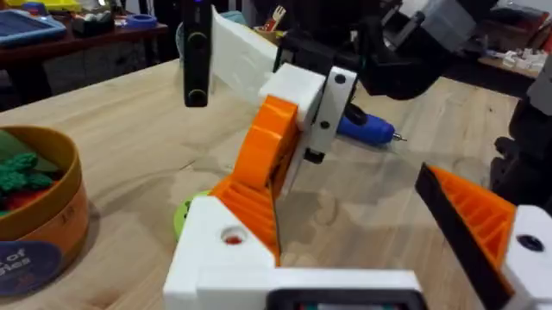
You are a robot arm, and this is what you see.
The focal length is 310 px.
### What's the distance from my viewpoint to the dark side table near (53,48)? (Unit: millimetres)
932 mm

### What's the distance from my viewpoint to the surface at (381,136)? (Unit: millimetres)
512 mm

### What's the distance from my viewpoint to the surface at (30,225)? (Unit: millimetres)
228 mm

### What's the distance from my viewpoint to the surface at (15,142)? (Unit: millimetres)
282 mm

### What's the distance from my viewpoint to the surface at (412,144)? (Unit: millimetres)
552 mm

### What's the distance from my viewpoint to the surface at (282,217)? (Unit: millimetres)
378 mm

